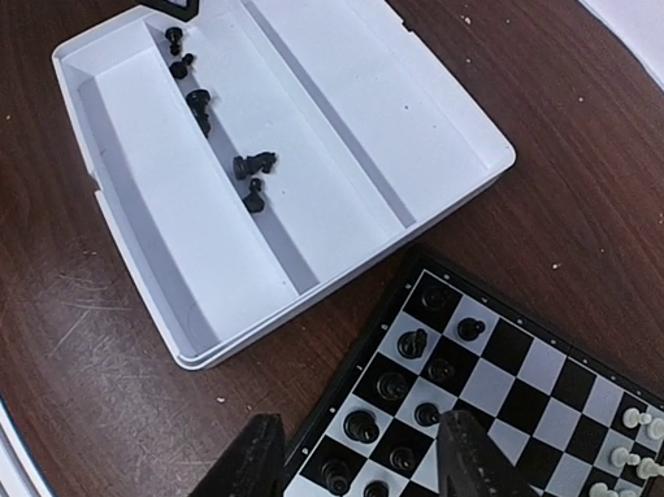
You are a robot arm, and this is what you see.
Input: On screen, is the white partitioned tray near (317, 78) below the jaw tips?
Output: No.
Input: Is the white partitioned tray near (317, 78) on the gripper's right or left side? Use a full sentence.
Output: To line up with the white partitioned tray near (317, 78), the gripper must shift left.
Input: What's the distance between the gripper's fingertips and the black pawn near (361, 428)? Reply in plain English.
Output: Straight-line range from the fingertips to the black pawn near (361, 428): 7.0 inches.
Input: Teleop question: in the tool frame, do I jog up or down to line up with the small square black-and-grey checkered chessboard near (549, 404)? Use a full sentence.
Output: In the gripper frame, the vertical direction toward the small square black-and-grey checkered chessboard near (549, 404) is down.
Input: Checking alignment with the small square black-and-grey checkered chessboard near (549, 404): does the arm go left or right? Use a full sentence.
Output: With the gripper as reference, the small square black-and-grey checkered chessboard near (549, 404) sits to the right.
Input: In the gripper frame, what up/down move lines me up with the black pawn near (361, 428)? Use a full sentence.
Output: For the arm to point straight at the black pawn near (361, 428), its up/down shift in the gripper's frame is 5.6 inches down.
